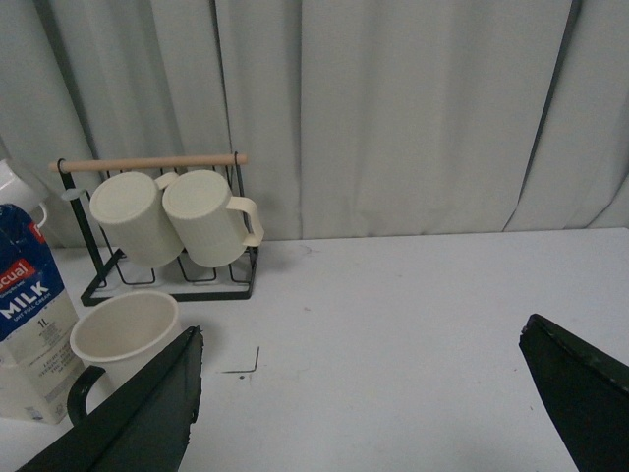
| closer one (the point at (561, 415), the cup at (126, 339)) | the point at (561, 415) |
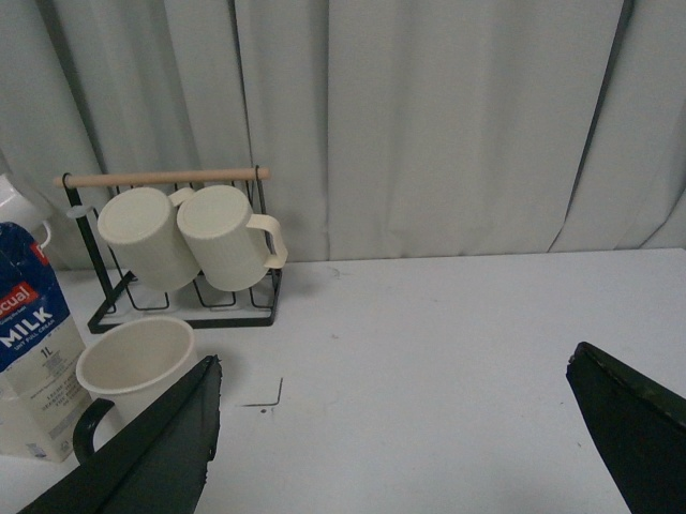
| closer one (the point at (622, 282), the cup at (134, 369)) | the cup at (134, 369) |
